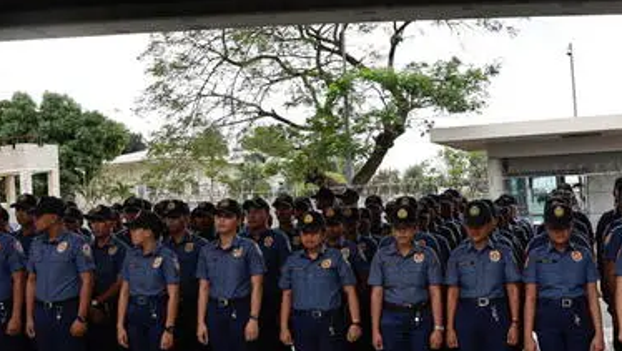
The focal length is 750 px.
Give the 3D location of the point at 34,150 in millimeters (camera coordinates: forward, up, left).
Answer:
(24478, 793, 8640)

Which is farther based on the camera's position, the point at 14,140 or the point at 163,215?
the point at 14,140

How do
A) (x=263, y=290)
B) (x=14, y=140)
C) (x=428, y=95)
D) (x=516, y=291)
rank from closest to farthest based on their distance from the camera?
(x=516, y=291) < (x=263, y=290) < (x=428, y=95) < (x=14, y=140)

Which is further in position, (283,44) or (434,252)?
(283,44)

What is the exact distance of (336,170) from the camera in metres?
17.9

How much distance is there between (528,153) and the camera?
14.4 meters

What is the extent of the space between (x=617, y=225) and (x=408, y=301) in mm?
2138

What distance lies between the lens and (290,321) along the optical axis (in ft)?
18.5

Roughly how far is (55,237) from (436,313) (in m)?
2.99

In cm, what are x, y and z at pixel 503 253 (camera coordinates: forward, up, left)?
(509, -54, -133)

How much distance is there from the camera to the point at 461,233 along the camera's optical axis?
7628 millimetres

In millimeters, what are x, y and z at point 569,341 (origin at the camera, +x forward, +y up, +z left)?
(4896, -1115, -1730)

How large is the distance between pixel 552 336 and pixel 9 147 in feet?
75.0

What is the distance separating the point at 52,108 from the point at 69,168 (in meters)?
2.71

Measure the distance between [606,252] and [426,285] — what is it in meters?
1.71

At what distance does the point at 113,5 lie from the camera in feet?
25.7

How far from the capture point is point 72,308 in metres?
5.90

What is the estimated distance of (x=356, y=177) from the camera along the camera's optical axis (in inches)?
686

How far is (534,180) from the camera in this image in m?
14.5

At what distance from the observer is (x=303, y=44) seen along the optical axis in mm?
17657

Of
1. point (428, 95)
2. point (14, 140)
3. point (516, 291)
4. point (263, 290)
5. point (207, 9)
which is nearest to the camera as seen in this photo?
point (516, 291)

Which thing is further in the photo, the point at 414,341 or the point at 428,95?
the point at 428,95

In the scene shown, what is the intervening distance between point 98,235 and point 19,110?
91.1 feet
